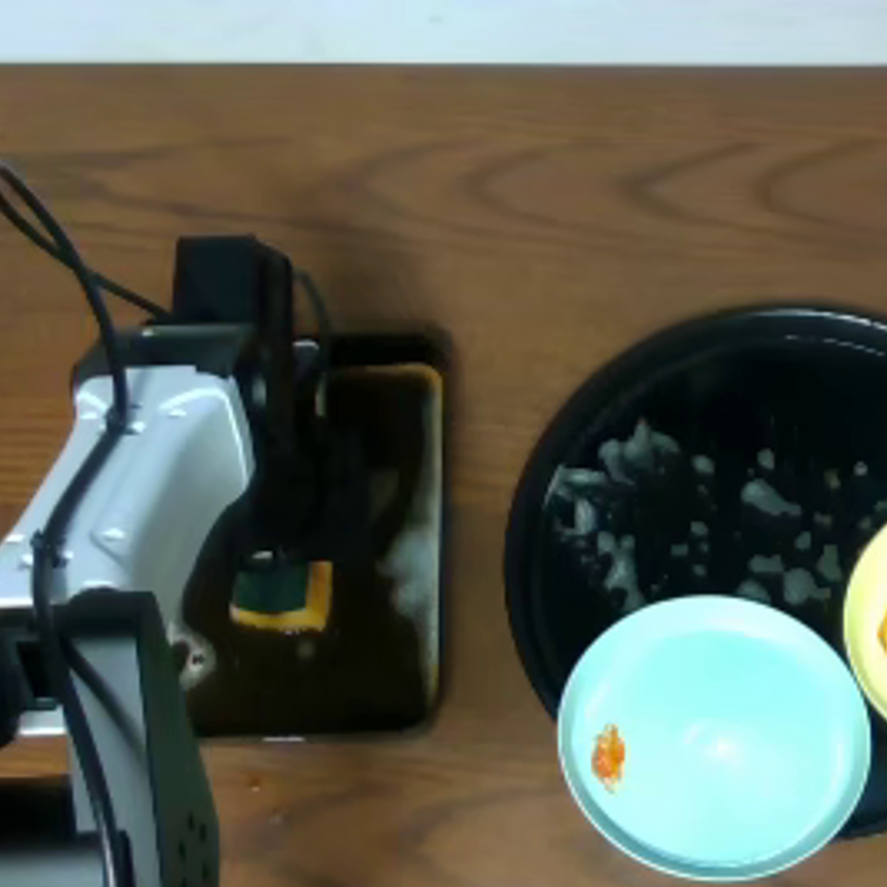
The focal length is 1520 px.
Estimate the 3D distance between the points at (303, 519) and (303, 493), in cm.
2.6
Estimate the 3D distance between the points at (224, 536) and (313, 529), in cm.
5.0
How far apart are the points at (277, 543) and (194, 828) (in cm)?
33.0
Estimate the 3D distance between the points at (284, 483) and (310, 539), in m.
0.075
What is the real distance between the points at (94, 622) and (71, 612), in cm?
1.2
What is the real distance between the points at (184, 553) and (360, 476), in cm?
25.6
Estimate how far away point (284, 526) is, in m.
0.813
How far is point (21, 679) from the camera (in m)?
0.514
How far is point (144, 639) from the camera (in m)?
0.488
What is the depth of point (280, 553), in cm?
84.2
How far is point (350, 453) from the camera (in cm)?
85.0
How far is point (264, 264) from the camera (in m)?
0.764
